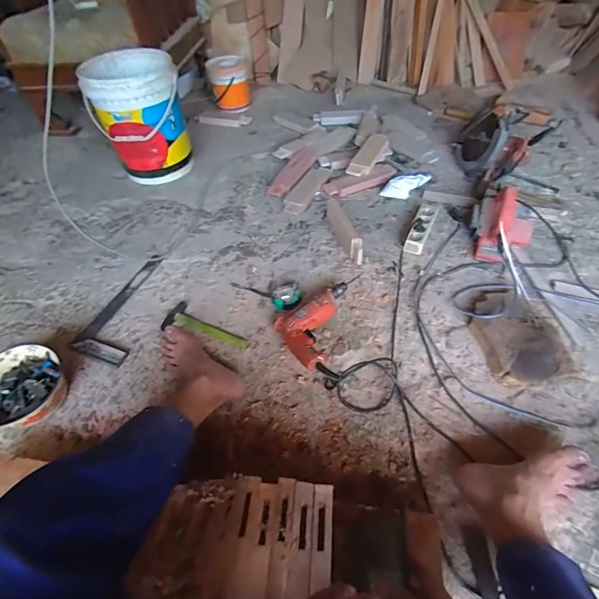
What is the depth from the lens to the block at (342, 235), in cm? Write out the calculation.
Edge pixels: (326, 203), (362, 261)
Actual size across the line of sight ~ 20.5 cm
Apparent size = sqrt((362 - 326)**2 + (261 - 203)**2) = 68 px
Focal length ~ 360 px
Depth = focal length * actual size / apparent size = 360 * 20.5 / 68 = 108.5 cm
